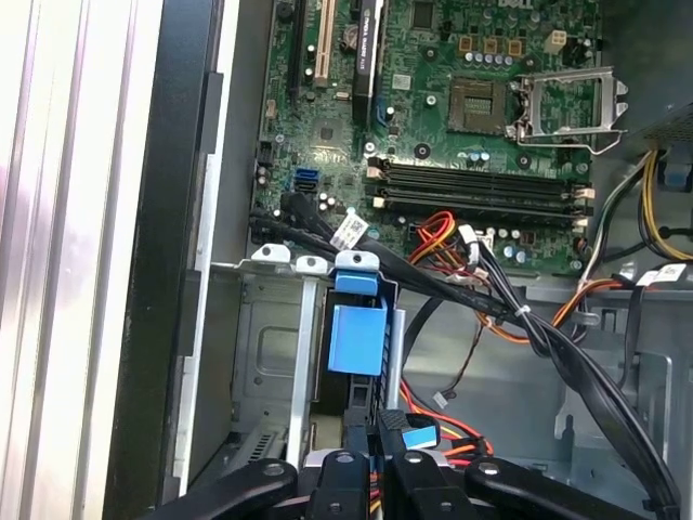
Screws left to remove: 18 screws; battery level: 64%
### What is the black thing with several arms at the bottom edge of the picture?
It is the gripper.

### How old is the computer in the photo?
Can't tell from the photo.

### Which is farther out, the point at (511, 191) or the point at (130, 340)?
point at (511, 191)

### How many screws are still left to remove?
There are 18 screws left to remove.

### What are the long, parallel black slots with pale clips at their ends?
Memory (RAM) slots.

